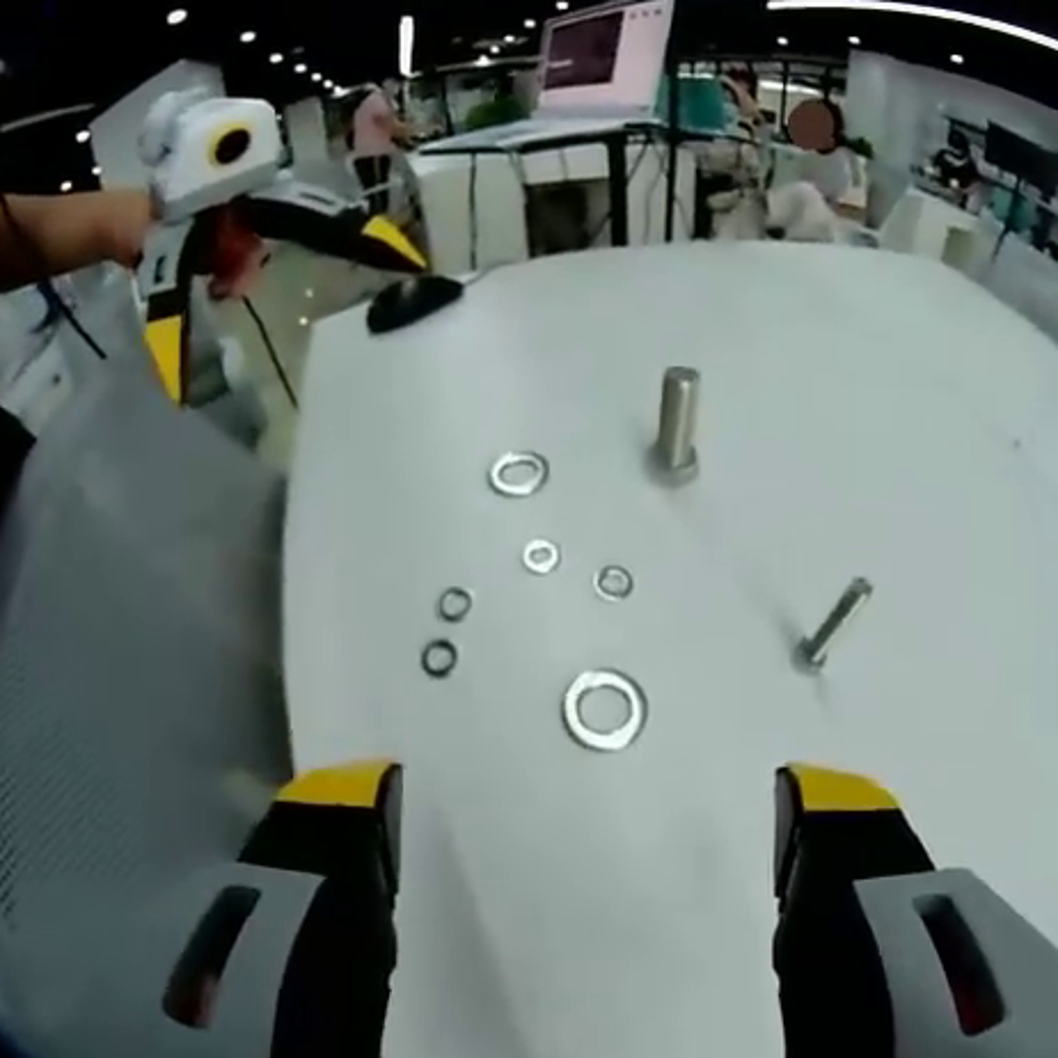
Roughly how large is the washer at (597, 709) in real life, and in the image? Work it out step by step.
Physical span ~ 3.4 cm
Endpoints: (564, 709), (646, 709)
Apparent span = 646 - 564 = 82 px
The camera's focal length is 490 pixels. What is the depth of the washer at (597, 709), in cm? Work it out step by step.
Depth = focal length * physical span / apparent span = 490 * 3.4 / 82 = 20.3 cm
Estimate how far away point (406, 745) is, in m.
0.189
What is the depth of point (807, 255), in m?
0.552
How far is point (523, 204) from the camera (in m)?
1.523
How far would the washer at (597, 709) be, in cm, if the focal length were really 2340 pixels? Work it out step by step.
Depth = focal length * physical span / apparent span = 2340 * 3.4 / 82 = 97.0 cm
